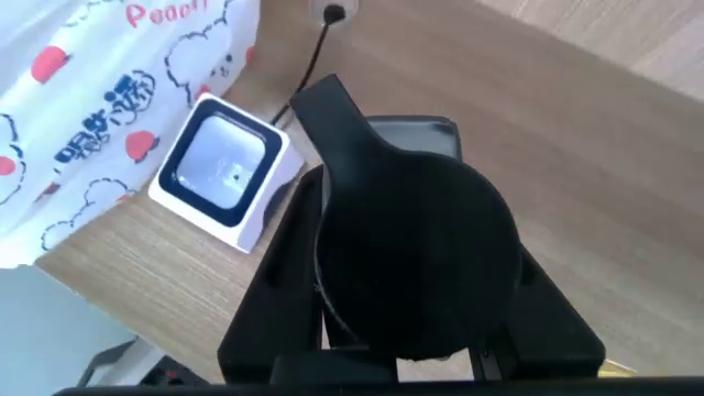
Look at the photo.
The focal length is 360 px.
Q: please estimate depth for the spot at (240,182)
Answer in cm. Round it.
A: 30
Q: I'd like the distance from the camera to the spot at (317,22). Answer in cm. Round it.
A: 39
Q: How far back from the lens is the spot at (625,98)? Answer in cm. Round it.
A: 36
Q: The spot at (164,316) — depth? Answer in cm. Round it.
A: 32
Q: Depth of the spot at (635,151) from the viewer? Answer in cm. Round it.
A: 34
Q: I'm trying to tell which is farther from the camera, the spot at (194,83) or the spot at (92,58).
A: spot at (194,83)
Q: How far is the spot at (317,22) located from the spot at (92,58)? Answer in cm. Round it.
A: 22
